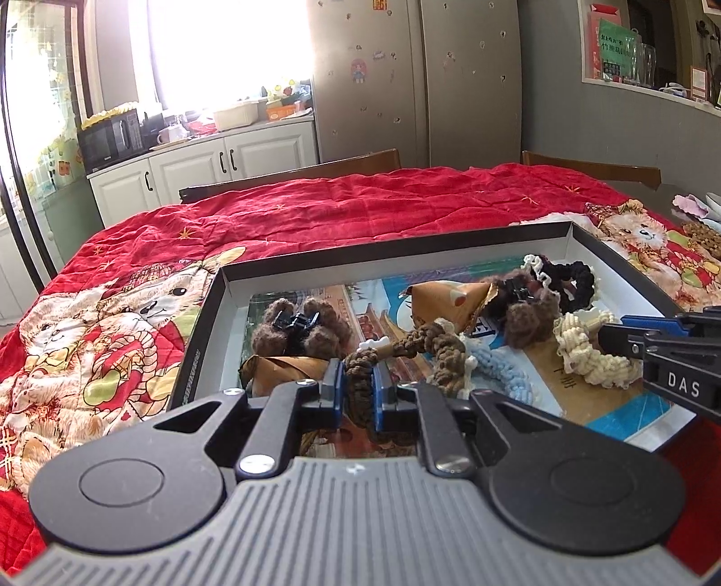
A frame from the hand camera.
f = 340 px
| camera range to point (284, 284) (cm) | 26.0 |
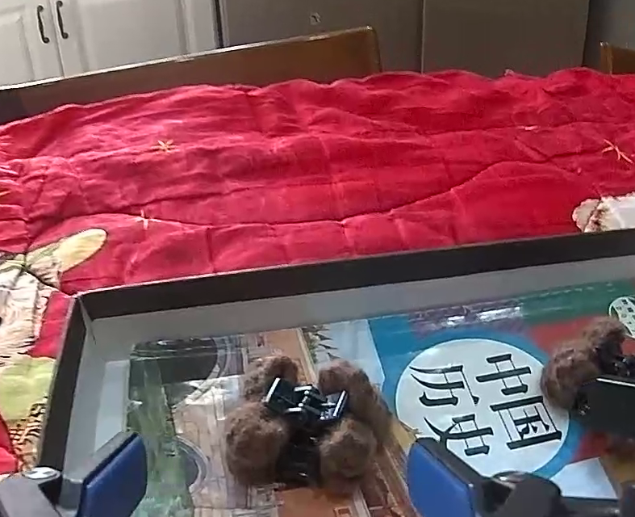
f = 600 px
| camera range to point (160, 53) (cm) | 158.3 |
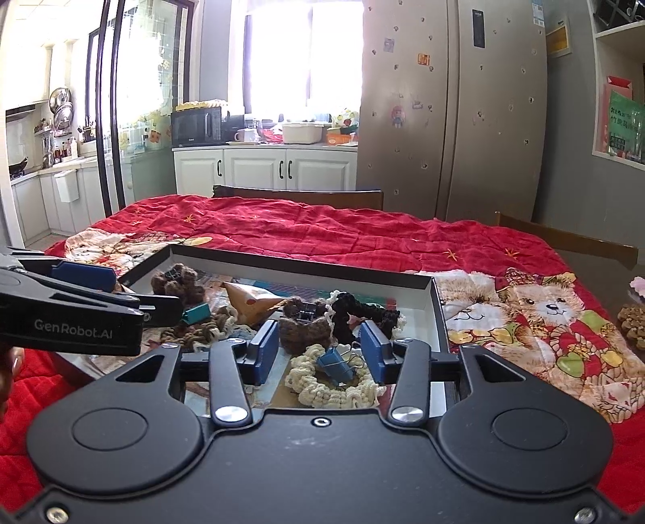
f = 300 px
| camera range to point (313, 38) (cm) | 182.2 |
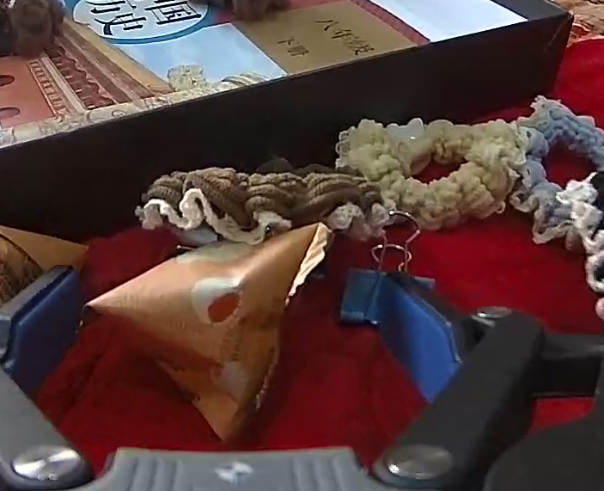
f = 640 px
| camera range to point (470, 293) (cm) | 19.5 |
